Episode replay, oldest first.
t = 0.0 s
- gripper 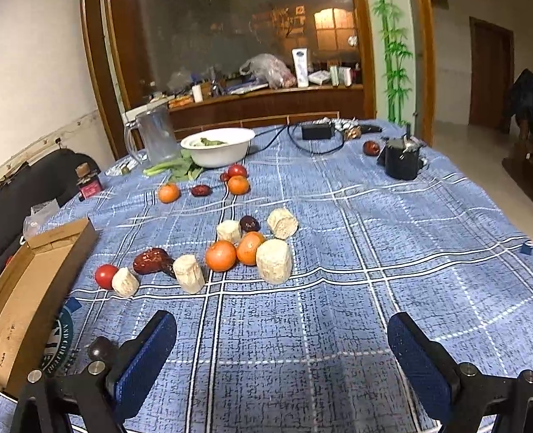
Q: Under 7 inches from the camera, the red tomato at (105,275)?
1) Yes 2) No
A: 2) No
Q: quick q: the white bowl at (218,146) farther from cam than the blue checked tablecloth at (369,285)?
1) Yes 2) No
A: 1) Yes
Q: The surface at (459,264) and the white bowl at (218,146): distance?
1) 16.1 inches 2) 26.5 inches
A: 1) 16.1 inches
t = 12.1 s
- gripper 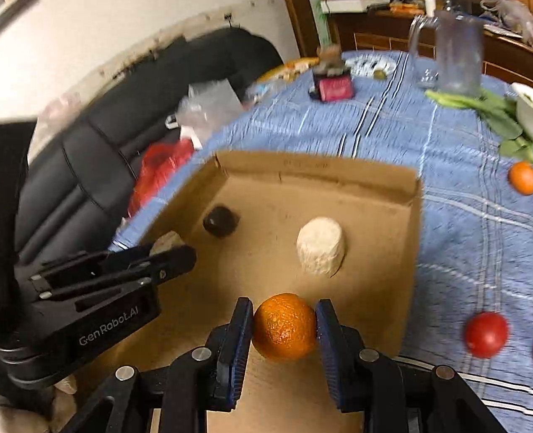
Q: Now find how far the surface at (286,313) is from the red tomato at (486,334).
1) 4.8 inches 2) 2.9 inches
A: 1) 4.8 inches
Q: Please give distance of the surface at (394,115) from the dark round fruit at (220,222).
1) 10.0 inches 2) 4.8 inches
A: 1) 10.0 inches
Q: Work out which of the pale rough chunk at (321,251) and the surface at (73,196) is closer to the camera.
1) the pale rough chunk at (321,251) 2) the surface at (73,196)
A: 1) the pale rough chunk at (321,251)
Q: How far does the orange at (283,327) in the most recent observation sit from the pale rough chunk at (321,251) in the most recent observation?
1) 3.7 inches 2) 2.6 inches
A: 2) 2.6 inches
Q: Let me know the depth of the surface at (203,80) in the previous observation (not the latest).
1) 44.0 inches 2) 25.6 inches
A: 1) 44.0 inches
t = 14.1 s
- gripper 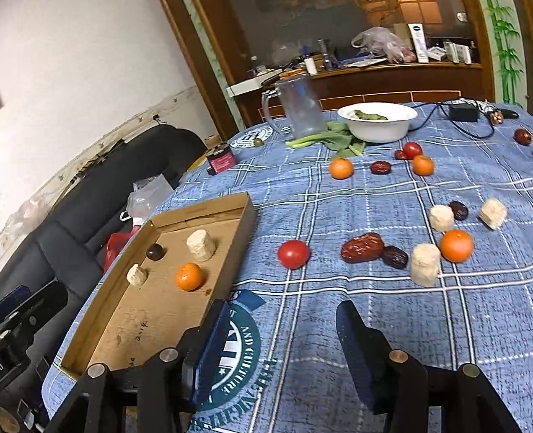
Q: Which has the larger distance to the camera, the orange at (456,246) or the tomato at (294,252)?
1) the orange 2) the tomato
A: 2) the tomato
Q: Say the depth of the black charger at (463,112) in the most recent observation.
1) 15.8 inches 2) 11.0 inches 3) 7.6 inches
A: 1) 15.8 inches
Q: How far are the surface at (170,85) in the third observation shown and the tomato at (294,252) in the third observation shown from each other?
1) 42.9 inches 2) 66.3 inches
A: 2) 66.3 inches
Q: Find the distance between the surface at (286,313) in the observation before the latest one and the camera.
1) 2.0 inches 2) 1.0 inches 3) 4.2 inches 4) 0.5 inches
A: 3) 4.2 inches
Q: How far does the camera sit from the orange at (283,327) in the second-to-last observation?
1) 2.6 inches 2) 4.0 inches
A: 2) 4.0 inches
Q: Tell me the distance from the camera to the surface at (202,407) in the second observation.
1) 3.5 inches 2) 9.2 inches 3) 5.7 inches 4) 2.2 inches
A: 4) 2.2 inches
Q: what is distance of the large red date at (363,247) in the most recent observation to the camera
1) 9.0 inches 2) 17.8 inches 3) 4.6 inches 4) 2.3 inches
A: 1) 9.0 inches
